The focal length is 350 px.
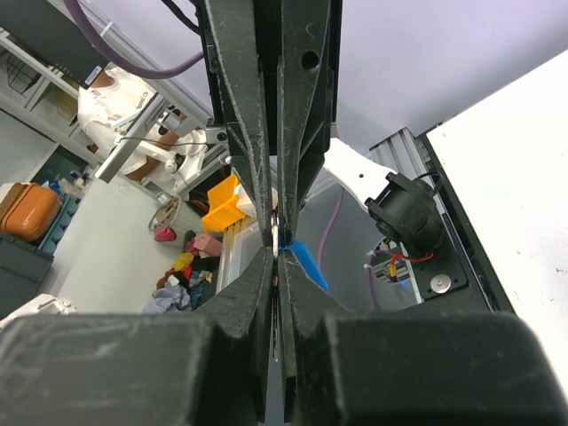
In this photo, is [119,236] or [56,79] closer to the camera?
[56,79]

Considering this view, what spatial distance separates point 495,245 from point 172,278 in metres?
2.17

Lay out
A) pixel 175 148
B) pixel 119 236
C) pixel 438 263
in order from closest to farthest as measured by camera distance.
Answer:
pixel 438 263 → pixel 175 148 → pixel 119 236

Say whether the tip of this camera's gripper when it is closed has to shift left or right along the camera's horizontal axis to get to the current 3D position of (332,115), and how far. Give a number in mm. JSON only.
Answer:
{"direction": "right", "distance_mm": 33}

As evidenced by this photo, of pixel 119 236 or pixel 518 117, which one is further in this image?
pixel 119 236

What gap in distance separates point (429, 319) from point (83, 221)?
261.2 cm

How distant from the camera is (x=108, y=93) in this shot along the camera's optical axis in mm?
1300

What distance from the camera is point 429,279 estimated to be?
20.86 inches

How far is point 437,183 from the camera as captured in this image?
24.41 inches

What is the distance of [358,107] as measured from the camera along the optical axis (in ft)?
2.40

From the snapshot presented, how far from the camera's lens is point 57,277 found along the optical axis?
1.98m

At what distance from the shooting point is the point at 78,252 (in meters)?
2.15

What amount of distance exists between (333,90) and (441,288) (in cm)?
41.8

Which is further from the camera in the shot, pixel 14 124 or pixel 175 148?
pixel 14 124

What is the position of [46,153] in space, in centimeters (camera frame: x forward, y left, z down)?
(258.2, 175.9, -43.1)

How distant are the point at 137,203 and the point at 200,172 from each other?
155.5 cm

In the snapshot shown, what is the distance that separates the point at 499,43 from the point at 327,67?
25.04 inches

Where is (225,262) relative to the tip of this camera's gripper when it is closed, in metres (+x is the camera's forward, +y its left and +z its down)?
(0.795, 0.149, 0.118)

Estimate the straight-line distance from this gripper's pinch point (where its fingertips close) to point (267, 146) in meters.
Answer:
0.05

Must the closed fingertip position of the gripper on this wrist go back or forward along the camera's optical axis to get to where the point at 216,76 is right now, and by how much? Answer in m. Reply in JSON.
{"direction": "forward", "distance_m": 0.041}

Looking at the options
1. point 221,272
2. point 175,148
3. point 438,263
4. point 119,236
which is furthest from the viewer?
point 119,236

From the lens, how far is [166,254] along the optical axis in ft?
8.71

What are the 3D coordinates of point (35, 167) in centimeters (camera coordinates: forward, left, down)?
(246.5, 176.3, -31.7)

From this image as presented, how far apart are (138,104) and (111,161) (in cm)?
65.1

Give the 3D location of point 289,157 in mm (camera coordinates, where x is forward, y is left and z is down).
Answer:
(154, -3, -24)

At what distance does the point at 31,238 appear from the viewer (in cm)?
193.6

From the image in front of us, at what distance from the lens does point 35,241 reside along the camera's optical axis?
77.96 inches
